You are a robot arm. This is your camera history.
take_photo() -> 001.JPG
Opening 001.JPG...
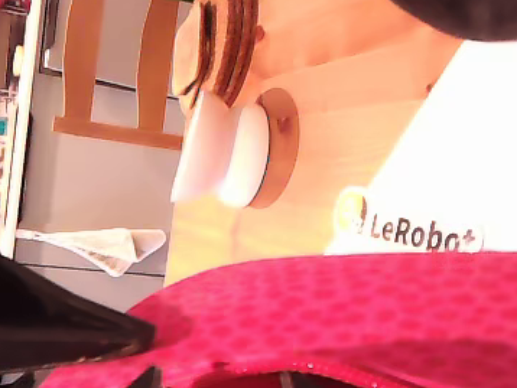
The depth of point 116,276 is 206.2 cm.
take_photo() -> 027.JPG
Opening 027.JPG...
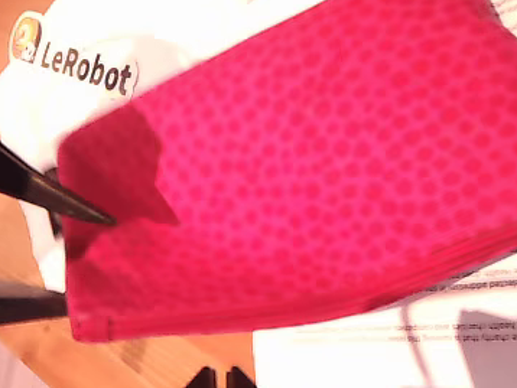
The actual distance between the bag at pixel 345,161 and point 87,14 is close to 29.4 cm.
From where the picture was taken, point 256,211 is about 26.7 cm away.
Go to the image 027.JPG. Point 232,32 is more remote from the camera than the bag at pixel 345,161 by 12.0 cm.
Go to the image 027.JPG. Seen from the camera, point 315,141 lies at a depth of 26.3 cm.
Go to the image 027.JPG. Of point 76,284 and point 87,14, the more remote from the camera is point 87,14.
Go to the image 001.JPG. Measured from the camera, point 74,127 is 112.8 cm away.
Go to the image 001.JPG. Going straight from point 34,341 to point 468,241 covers 32.9 cm.
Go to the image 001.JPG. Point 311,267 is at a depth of 19.6 cm.
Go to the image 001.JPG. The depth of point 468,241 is 43.7 cm.
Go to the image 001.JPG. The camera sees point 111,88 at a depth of 202.1 cm.
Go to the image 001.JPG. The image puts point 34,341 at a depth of 17.4 cm.
